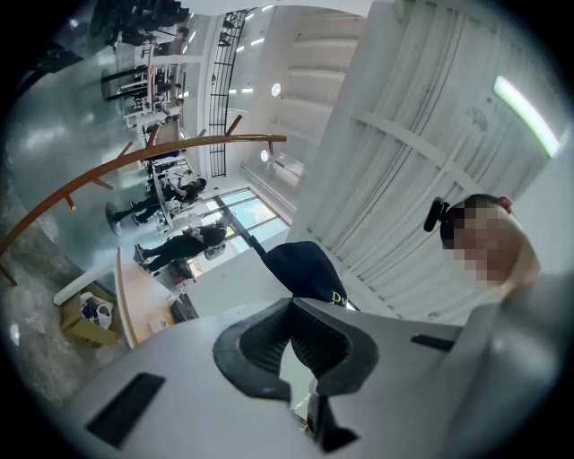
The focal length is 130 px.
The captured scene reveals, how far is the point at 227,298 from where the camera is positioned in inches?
121.13

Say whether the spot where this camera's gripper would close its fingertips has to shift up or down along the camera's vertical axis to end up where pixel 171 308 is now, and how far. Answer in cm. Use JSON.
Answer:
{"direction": "down", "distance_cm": 61.4}

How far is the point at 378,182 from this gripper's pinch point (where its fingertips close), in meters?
1.754

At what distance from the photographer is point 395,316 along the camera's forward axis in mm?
1738

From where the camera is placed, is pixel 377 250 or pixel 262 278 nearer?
pixel 377 250

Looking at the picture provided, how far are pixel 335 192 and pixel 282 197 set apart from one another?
415.2 cm

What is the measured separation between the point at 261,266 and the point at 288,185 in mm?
3714

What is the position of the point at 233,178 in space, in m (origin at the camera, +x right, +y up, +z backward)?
(-2.979, 2.822, -6.664)

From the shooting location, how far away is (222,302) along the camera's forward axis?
2986mm

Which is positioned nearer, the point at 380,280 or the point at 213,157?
the point at 380,280

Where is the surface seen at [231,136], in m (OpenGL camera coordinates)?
(-0.233, 0.384, -0.457)

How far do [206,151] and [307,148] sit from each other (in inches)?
175.03

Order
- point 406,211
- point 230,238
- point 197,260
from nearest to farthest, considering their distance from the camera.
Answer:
1. point 406,211
2. point 197,260
3. point 230,238

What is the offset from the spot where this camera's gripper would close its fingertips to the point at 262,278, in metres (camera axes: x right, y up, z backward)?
(-0.788, -1.293, -3.627)

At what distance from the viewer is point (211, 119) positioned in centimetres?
423.4

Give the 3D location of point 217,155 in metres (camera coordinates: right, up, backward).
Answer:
(-3.452, 3.658, -5.557)

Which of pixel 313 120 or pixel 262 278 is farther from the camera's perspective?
pixel 313 120

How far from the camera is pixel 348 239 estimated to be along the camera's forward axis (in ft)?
6.502

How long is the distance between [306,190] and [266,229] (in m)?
3.788

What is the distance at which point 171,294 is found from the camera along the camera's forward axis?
1028 millimetres

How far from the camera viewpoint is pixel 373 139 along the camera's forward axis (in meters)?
1.208

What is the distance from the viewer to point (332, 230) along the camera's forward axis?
214.4 centimetres

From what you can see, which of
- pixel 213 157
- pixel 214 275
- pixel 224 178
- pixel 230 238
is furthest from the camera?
pixel 224 178

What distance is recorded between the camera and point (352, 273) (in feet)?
6.987

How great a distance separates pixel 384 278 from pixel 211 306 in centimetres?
370.9

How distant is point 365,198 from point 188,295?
425.9 cm

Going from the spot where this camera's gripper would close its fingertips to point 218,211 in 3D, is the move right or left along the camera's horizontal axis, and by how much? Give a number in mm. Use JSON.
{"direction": "left", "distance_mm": 3024}
